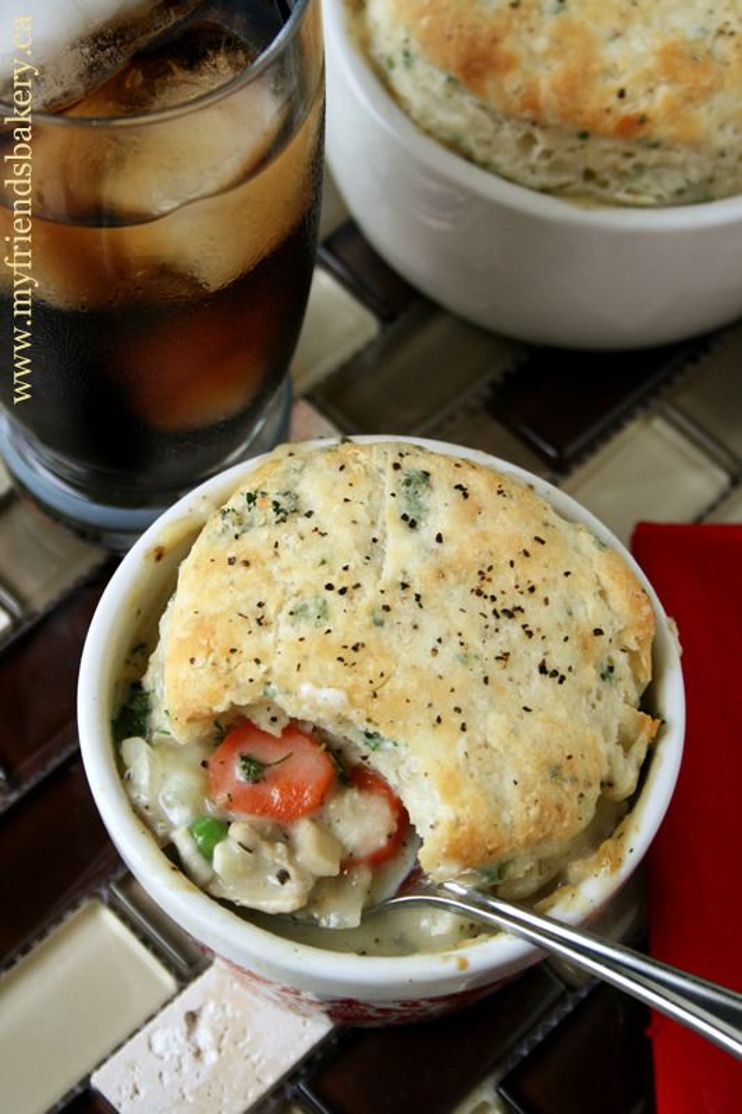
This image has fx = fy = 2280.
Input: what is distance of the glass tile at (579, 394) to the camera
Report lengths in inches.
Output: ~20.8 inches
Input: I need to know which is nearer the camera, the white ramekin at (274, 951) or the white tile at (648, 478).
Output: the white ramekin
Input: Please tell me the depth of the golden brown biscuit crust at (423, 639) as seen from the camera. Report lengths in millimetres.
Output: ~397 millimetres
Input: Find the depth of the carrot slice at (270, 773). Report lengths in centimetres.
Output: ~39.6 centimetres
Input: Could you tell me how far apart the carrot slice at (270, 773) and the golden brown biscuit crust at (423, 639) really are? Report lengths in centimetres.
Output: ~3.5 centimetres
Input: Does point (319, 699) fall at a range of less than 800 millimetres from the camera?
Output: yep
